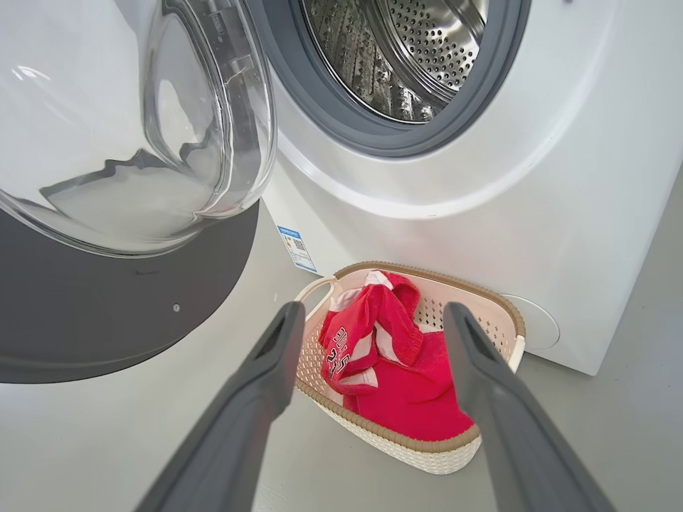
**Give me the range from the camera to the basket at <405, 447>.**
13.4 inches

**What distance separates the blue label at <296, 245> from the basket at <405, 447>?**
18.5 inches

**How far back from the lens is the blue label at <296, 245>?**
28.8 inches

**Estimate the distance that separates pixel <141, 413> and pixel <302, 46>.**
26.1 inches

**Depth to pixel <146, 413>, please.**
24.8 inches

